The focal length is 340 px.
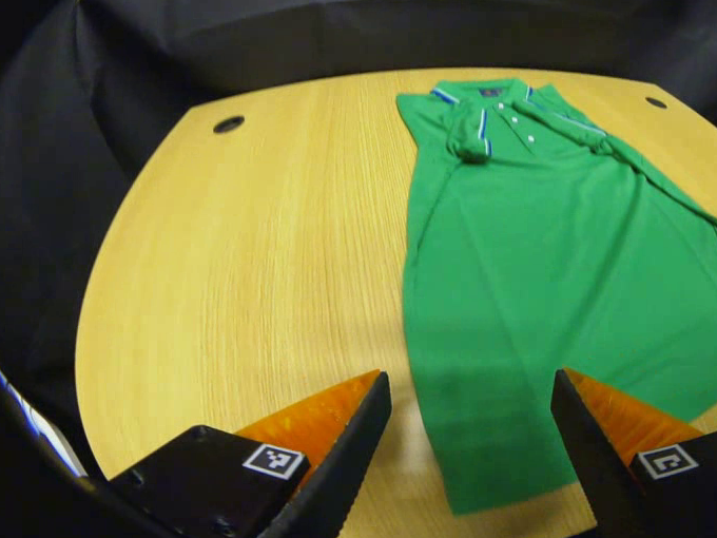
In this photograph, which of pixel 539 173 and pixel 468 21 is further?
pixel 468 21

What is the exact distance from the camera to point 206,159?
406 millimetres

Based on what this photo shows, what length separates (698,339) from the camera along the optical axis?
15.2 cm

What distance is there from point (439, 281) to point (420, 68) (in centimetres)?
52.5

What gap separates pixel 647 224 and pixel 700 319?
4.64 inches

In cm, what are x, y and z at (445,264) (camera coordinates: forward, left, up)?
(24.4, -6.4, 0.4)

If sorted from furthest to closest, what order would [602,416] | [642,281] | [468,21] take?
[468,21] → [642,281] → [602,416]

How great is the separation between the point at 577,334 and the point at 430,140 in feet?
0.892

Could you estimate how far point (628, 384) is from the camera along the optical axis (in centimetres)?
15.6

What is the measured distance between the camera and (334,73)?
1.771 ft

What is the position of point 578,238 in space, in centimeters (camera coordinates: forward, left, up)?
(23.2, -17.8, 2.7)

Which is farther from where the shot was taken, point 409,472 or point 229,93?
point 229,93

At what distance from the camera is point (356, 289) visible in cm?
24.6

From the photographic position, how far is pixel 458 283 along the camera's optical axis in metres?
0.232

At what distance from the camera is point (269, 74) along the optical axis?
0.533m

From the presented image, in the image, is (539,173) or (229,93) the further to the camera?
(229,93)

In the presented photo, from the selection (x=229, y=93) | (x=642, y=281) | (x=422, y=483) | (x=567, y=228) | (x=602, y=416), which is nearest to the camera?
(x=602, y=416)

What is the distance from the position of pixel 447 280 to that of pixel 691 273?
0.721 feet

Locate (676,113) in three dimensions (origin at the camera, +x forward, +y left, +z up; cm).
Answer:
(35.9, -57.7, 34.7)

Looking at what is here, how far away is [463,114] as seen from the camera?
0.355 metres

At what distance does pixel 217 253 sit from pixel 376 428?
0.228m

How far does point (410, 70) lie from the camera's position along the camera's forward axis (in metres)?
0.519

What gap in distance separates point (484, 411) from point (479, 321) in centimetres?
6.9
